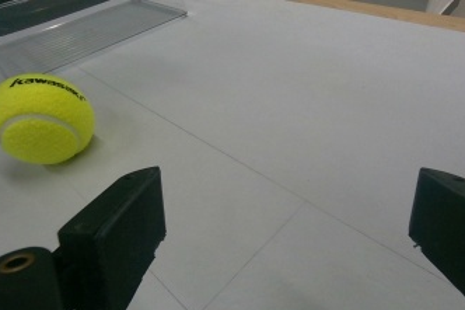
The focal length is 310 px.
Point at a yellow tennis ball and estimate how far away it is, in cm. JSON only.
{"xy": [37, 108], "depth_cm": 20.3}
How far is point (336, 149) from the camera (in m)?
0.229
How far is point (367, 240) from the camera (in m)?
0.174
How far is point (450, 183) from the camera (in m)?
0.082
